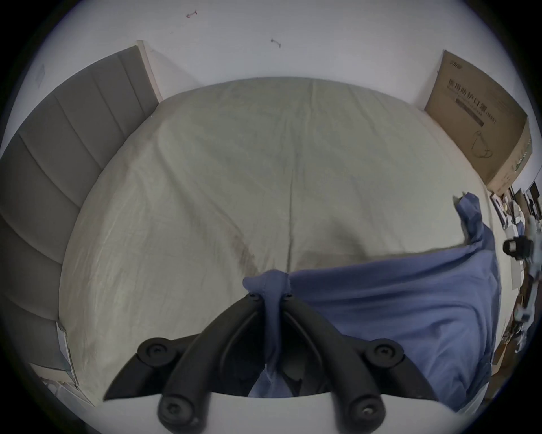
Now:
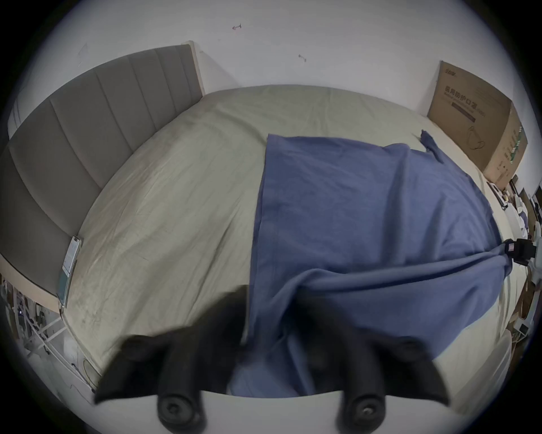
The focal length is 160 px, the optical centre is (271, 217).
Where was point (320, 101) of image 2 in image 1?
[296, 106]
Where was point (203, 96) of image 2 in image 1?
[159, 104]
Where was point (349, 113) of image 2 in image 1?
[338, 127]
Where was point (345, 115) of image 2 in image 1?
[331, 135]
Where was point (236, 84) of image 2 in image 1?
[196, 84]
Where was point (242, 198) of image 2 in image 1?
hidden
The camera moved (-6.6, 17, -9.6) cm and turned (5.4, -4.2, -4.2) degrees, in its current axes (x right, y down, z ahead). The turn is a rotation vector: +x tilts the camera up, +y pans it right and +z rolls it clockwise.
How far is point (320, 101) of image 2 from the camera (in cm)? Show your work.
Same point in image 1: (296, 106)
Lens distortion: too large to triangulate
Depth by eye ≈ 45.6 cm
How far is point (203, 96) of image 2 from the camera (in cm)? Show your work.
Same point in image 1: (159, 104)
Lens distortion: too large to triangulate
Depth by eye ≈ 70.2 cm
